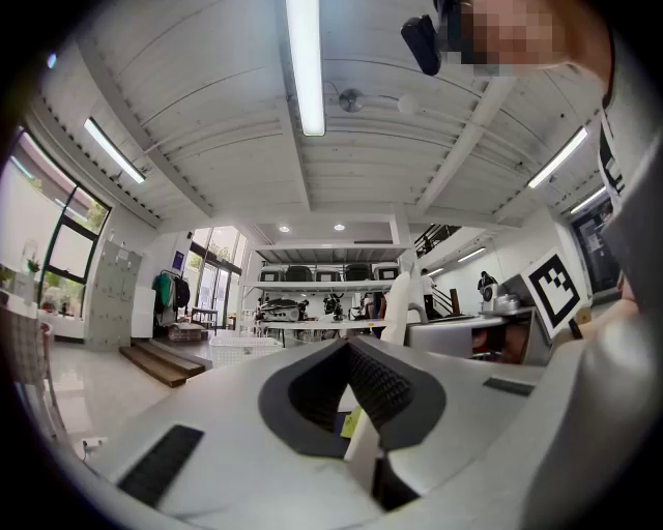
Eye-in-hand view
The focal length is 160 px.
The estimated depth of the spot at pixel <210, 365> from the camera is 66.0 inches.
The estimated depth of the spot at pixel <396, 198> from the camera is 86.8 inches.
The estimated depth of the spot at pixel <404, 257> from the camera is 77.0 inches.
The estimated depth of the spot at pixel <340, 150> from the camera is 57.8 inches.
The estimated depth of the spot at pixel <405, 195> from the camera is 83.6 inches.
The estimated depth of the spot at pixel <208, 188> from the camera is 70.1 inches.
